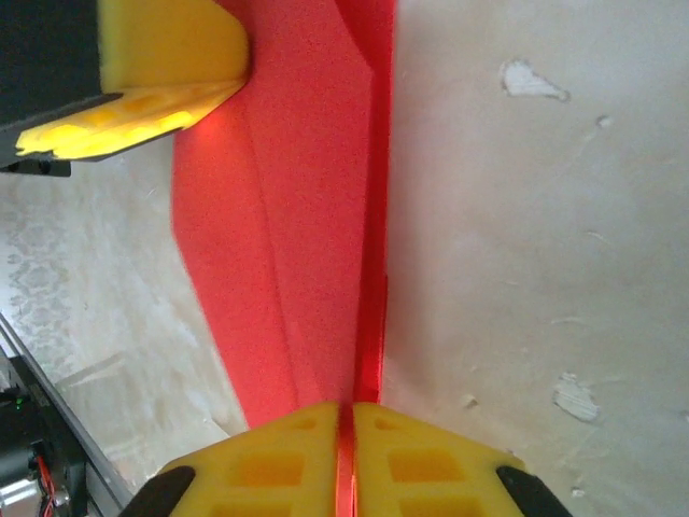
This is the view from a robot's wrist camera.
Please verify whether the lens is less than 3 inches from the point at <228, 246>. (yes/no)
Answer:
no
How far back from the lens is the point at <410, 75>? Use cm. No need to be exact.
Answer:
9 centimeters
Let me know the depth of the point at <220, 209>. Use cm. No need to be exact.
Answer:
14 centimeters
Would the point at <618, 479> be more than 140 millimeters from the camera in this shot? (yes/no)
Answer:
no
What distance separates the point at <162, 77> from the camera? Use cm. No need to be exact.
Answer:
10 centimeters
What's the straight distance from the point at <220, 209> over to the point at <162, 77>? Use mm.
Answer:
49 millimeters
